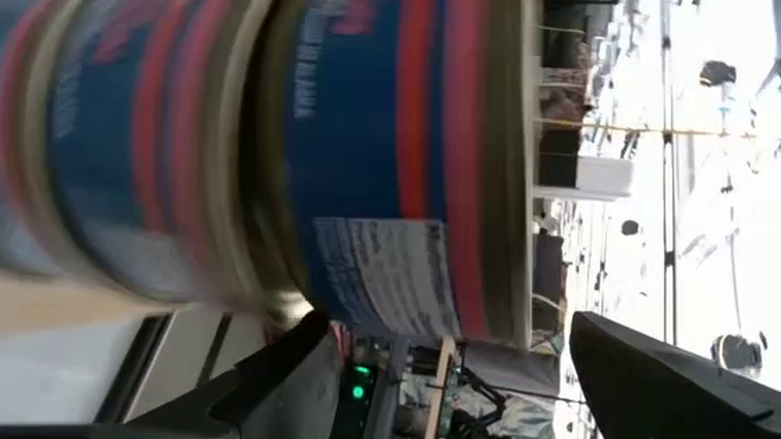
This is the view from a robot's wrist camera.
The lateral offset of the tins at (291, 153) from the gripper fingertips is 3.2 centimetres left.
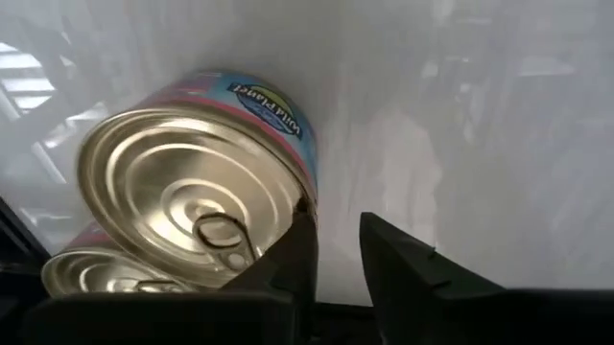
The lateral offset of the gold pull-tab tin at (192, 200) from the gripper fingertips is 5.3 centimetres left.
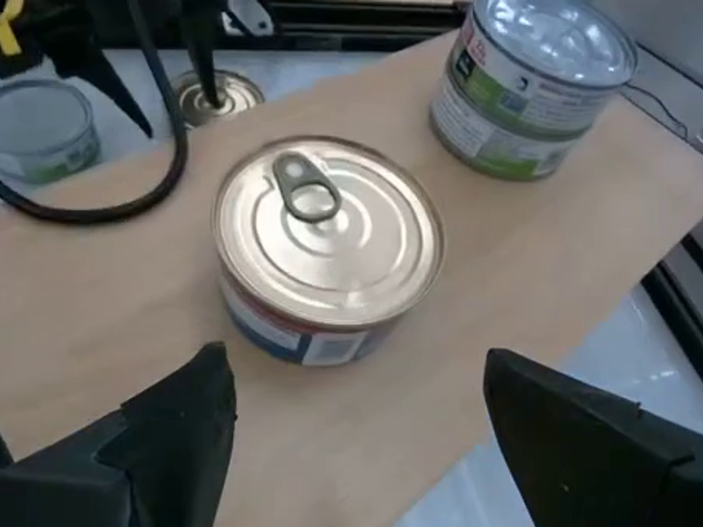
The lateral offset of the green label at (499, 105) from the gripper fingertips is 7.5 centimetres right.
